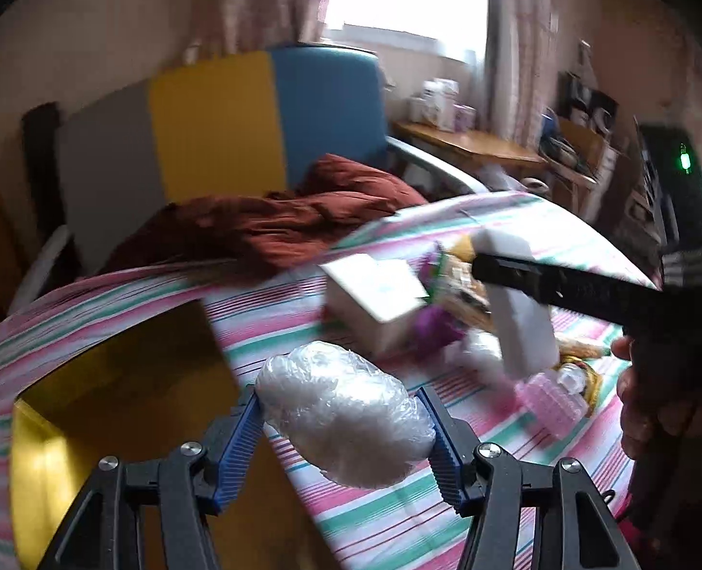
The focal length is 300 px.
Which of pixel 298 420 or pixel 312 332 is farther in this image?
pixel 312 332

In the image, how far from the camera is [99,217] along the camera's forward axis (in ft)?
2.114

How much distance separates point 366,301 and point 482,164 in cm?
93.9

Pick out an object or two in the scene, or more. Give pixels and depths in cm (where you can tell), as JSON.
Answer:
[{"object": "white carton", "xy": [377, 297], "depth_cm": 27.6}, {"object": "pink bottle", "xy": [551, 403], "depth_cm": 21.0}, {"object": "open gold-lined box", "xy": [112, 408], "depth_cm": 21.0}, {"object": "striped tablecloth", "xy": [386, 519], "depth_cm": 16.5}, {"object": "crumpled clear plastic wad", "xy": [346, 418]}]

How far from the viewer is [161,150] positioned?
0.672 m

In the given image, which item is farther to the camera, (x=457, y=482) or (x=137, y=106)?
(x=137, y=106)

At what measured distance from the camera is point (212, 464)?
0.064 m

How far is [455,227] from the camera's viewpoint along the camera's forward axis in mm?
494

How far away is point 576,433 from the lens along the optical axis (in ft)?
0.678

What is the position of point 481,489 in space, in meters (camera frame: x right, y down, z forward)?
(0.036, 0.054, 0.060)

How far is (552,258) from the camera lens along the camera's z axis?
44.4 cm

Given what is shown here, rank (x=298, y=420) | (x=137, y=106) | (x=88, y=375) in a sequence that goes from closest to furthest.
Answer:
1. (x=298, y=420)
2. (x=88, y=375)
3. (x=137, y=106)

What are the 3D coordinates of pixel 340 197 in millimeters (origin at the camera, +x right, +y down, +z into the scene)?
(-16, -138, 457)

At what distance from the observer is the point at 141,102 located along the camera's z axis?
0.578 m

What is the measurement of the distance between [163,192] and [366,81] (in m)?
0.788

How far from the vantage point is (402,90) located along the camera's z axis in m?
1.140

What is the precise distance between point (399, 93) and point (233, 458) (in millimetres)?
1472

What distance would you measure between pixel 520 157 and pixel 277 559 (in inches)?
53.16
